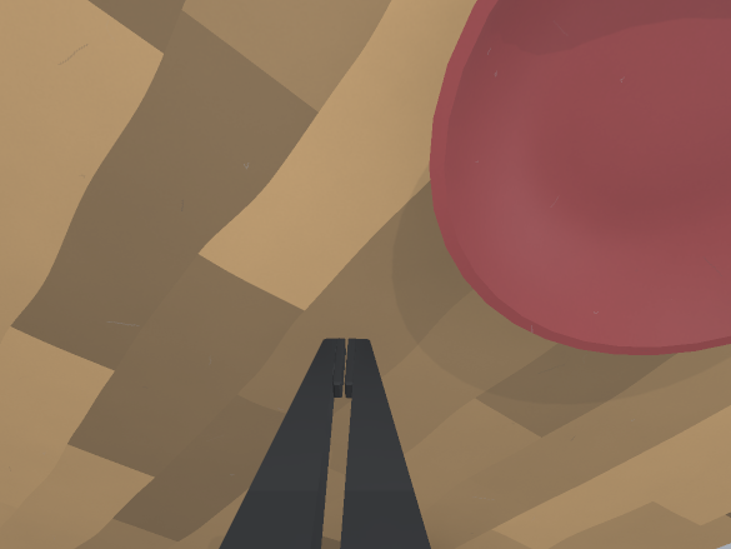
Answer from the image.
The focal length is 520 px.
Tell me: the bowl located at (611, 154) or point (245, 283), which is nearer the camera? Reply in plain English.
I'd say the bowl located at (611, 154).
Who's closer to the camera, point (609, 383) or point (571, 215)? Reply in plain English.
point (571, 215)
Let me know the depth of point (637, 86). Reply in plain English.
The depth is 11.1 cm.
What is the distance between the camera and point (100, 16)? Reply in plain English.
That's 10.9 cm.
how far is the bowl located at (611, 154) from point (100, 16) in real life
Reply in plain English.
It's about 11.8 cm.
I'd like to know the distance between point (571, 215) and point (245, 283). Reply in plain English.
Roughly 9.2 cm in a straight line.
So how far away from us is point (525, 206) in this picture? Reply in plain English.
It's about 12.6 cm away.
